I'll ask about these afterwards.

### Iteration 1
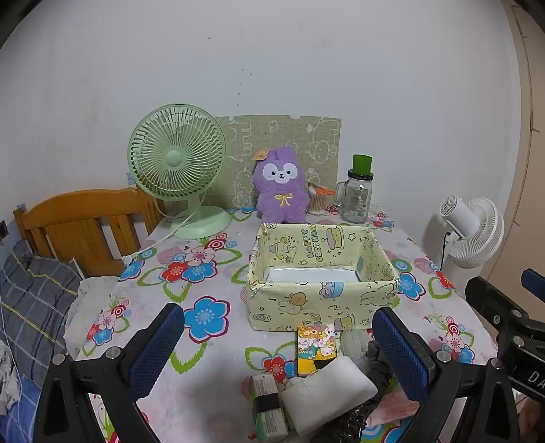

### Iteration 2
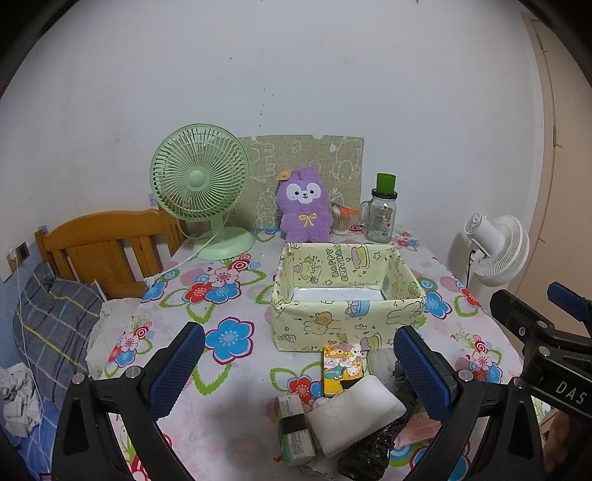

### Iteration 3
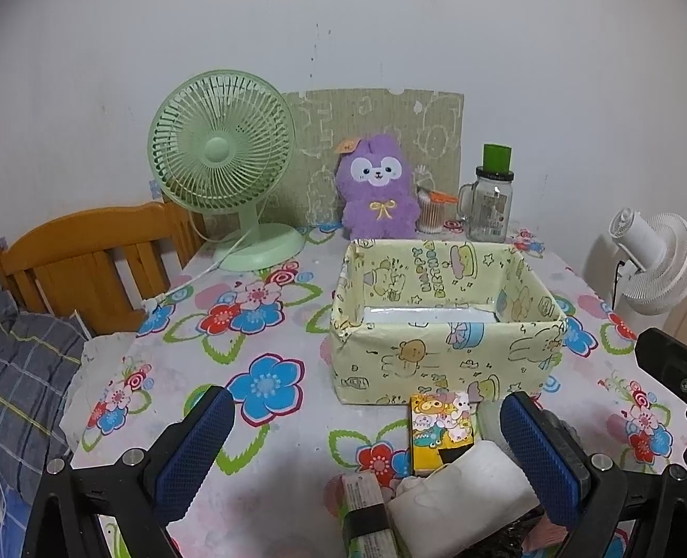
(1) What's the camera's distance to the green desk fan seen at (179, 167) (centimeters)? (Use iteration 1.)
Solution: 41.7
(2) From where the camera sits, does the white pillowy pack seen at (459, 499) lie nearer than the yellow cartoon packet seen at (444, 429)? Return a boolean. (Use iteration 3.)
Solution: True
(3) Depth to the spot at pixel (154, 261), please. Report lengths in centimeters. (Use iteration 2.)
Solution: 68.0
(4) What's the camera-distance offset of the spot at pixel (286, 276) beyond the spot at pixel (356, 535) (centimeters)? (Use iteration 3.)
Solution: 35.8
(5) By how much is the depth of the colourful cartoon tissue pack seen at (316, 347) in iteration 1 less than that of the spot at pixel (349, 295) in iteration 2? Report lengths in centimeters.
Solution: 15.2
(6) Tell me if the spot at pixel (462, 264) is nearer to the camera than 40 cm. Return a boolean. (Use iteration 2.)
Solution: False
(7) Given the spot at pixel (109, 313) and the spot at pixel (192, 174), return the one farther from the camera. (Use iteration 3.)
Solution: spot at pixel (109, 313)
